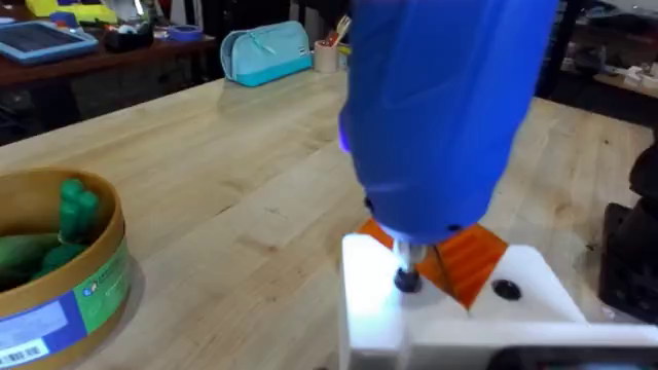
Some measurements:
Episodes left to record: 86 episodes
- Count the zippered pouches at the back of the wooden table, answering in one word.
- One
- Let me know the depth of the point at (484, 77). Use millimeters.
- 61 mm.
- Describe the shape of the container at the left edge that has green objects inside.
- Round, with an open top
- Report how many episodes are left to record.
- 86 episodes
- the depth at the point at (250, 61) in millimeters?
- 704 mm.
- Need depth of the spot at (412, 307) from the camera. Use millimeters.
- 90 mm.
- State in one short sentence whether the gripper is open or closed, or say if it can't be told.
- It can't be clearly told from this photo whether the gripper is open or closed.
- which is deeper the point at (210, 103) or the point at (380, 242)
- The point at (210, 103).
